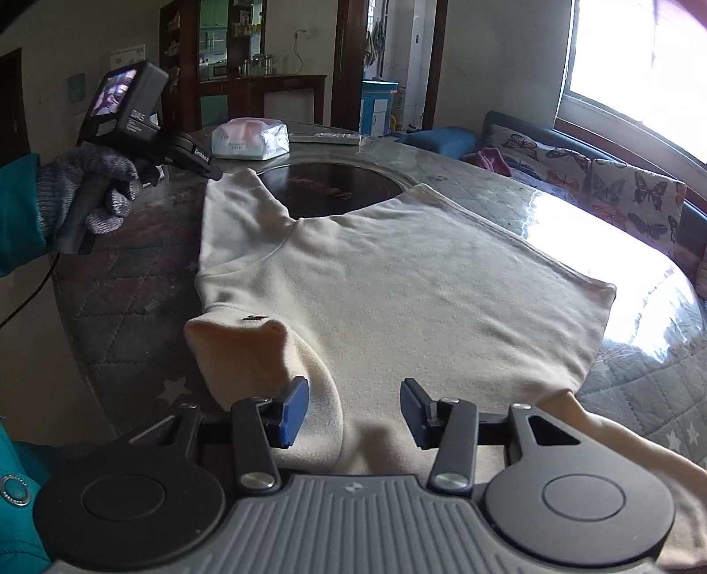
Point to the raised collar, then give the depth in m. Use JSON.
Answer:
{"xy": [248, 340], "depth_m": 0.173}

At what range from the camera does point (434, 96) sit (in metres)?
1.794

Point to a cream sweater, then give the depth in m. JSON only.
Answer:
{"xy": [398, 274], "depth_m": 0.265}

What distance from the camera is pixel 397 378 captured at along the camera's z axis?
0.616ft

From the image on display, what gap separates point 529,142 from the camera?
1.442m

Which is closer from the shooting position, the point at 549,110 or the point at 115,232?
the point at 115,232

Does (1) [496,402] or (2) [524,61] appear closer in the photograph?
(1) [496,402]

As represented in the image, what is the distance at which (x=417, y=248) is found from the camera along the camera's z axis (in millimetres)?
298

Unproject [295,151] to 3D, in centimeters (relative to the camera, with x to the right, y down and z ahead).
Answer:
(-10.8, -29.5, 57.0)

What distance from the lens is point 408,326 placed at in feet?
0.724

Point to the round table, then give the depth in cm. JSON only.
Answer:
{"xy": [133, 283], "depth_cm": 25.1}

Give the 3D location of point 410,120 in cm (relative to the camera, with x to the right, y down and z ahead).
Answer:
(78.3, -253.5, 391.2)

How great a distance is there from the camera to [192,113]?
3.128 metres

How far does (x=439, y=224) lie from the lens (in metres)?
0.343

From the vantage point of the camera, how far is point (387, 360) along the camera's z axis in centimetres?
19.9

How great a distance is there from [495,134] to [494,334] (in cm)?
179.6

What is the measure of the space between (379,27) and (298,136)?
3.721m

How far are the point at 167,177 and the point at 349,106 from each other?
93.52 inches

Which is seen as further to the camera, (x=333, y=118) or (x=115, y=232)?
(x=333, y=118)

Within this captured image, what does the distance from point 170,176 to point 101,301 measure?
0.327 m
